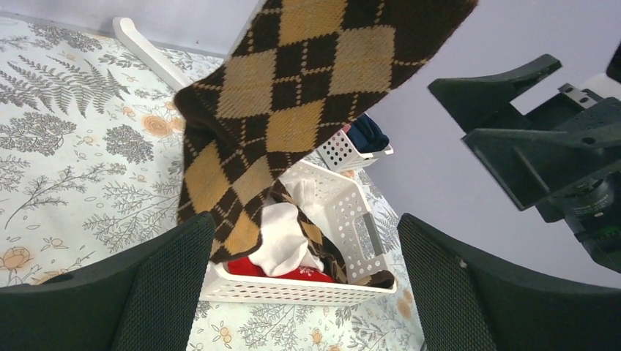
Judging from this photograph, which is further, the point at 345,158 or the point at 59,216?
the point at 345,158

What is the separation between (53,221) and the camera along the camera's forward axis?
29.8cm

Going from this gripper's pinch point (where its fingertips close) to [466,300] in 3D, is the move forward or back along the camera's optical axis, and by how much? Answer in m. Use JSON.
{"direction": "back", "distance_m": 0.063}

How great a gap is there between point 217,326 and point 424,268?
300 mm

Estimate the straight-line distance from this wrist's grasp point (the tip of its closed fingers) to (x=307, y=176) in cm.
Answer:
38.2

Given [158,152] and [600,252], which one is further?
[158,152]

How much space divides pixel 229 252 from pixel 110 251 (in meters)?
0.142

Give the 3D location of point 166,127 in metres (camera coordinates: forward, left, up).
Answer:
(0.464, 0.216, 0.076)

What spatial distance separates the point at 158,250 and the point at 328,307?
41.8cm

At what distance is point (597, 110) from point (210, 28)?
25.25 inches

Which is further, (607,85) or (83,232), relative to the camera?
(83,232)

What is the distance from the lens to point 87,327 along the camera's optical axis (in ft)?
0.212

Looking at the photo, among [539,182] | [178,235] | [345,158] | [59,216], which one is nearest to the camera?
[178,235]

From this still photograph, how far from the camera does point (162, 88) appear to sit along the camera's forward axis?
1.666 feet

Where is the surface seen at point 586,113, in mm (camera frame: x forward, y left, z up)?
(253, -222, 53)

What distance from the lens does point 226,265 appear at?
1.249ft

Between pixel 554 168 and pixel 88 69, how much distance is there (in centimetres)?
54.9

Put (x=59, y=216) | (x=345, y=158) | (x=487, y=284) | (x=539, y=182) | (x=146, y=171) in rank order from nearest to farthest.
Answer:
(x=487, y=284) < (x=539, y=182) < (x=59, y=216) < (x=146, y=171) < (x=345, y=158)

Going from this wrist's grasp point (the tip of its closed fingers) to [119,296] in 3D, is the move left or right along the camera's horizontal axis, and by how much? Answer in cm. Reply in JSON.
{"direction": "left", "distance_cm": 4.5}

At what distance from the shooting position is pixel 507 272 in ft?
0.262

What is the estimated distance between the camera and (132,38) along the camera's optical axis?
19.67 inches

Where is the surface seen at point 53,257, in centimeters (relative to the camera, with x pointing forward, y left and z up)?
(28.2, 23.5, -7.1)

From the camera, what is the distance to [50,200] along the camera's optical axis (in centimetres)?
30.7

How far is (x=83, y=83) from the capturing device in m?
0.411

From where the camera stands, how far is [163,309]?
98 mm

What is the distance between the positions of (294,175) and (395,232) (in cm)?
35.1

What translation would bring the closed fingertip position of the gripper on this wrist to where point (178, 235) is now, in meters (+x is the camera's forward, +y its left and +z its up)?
(-0.038, 0.045, -0.002)
